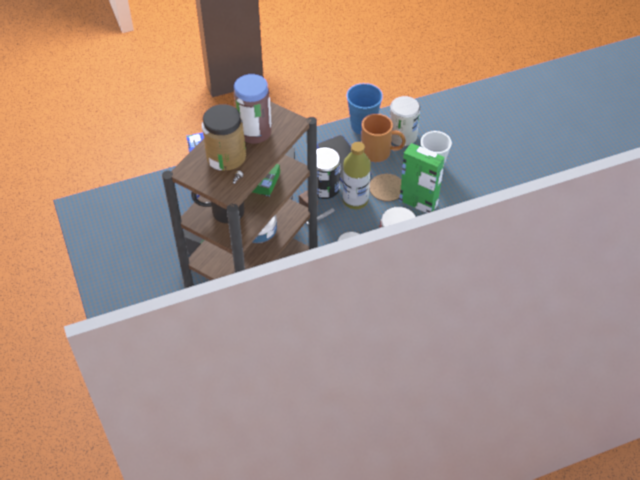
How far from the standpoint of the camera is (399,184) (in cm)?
231.5

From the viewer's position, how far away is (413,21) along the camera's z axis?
3.90 meters

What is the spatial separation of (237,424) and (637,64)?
155.9cm

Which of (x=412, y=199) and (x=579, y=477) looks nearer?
(x=412, y=199)

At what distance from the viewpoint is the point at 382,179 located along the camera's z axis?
2325 mm

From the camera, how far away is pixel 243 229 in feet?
6.11

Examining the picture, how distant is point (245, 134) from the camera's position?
179.2 cm

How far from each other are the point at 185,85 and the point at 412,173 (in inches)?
67.29

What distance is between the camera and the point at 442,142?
232.1 centimetres

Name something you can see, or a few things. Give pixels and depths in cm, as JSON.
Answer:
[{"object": "can", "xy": [328, 173], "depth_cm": 221.3}, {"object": "box", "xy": [421, 178], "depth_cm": 218.3}]

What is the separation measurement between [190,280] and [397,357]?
0.50 m

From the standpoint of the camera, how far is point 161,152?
3.44 meters

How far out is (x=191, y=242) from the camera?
2139 mm

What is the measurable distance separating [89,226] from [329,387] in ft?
2.60

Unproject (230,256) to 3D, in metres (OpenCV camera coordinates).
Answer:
(-0.190, 0.035, 1.994)

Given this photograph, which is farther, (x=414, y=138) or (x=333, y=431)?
(x=414, y=138)

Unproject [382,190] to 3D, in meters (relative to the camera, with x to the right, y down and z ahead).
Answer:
(0.153, -0.121, 2.303)

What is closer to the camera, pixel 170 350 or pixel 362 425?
pixel 170 350
